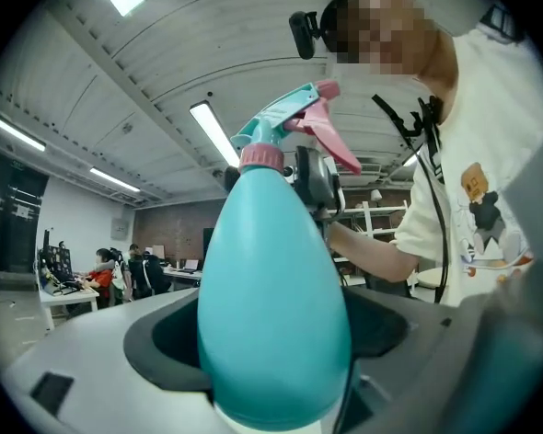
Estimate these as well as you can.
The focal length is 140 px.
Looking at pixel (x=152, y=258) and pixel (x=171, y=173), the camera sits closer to pixel (x=152, y=258).
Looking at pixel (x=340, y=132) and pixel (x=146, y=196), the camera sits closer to pixel (x=340, y=132).
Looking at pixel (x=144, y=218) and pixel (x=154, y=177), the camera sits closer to pixel (x=154, y=177).
